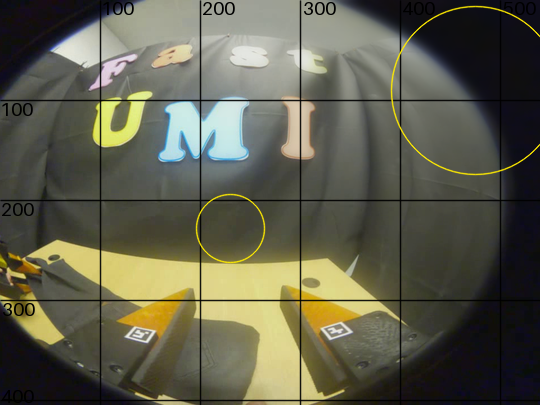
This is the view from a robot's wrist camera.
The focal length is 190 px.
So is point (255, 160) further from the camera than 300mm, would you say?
yes
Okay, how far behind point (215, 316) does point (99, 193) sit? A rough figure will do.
177mm
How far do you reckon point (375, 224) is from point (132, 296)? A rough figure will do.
910mm
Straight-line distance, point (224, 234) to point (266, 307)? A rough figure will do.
341mm
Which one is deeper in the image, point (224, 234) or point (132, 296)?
point (224, 234)
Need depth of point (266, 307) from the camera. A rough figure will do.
344mm
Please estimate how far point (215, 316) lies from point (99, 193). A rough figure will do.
652mm
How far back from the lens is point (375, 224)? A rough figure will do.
712mm
